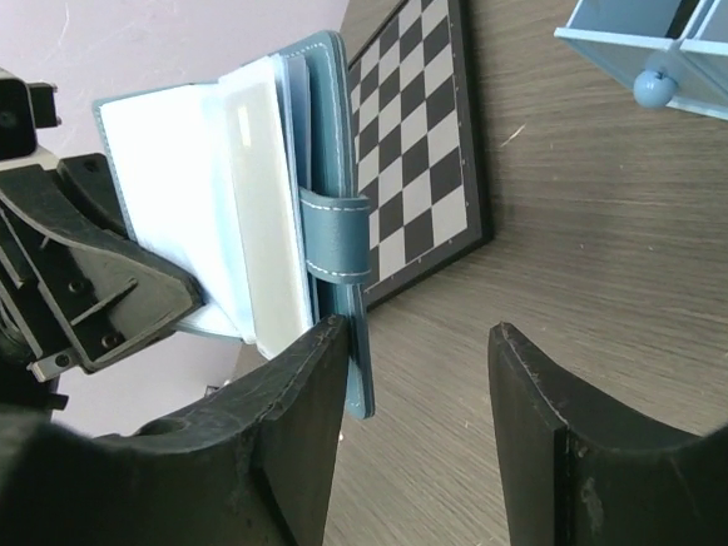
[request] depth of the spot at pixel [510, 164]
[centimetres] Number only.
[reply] 37.3
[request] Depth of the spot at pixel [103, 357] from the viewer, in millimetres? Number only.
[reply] 264
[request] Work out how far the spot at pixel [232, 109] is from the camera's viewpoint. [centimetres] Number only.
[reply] 16.7
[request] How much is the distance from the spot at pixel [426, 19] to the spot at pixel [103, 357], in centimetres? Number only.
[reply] 39.5
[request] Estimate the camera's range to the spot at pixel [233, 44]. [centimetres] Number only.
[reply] 75.8
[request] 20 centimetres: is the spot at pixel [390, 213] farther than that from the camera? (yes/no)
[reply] yes
